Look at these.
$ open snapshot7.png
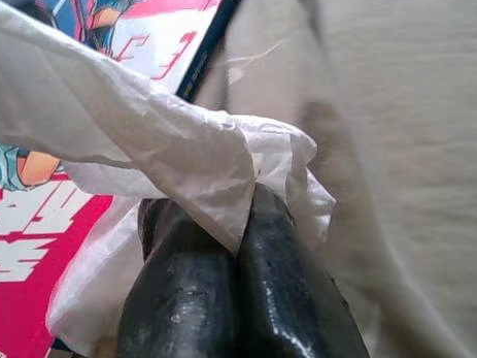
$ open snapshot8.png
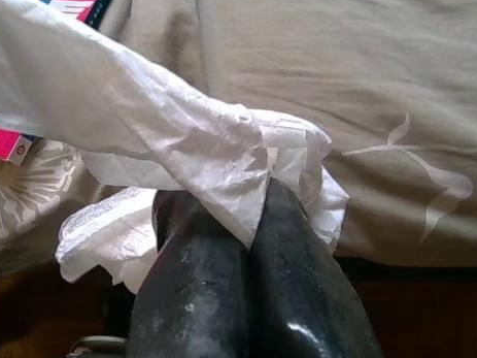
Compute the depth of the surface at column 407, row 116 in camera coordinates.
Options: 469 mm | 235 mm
235 mm

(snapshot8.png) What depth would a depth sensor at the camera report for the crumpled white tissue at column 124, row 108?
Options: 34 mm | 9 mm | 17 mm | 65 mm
65 mm

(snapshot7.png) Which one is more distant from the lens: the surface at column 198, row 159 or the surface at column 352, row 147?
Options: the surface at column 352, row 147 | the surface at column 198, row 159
the surface at column 352, row 147

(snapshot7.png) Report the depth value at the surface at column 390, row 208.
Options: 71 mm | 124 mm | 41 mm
124 mm

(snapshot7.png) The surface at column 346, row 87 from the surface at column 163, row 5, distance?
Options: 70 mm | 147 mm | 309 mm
70 mm

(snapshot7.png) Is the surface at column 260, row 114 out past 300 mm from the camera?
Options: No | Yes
No

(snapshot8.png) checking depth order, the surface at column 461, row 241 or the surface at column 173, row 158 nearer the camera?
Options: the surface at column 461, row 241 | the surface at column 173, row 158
the surface at column 173, row 158

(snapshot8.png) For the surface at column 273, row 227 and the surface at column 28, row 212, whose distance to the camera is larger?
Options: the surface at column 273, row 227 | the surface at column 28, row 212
the surface at column 28, row 212

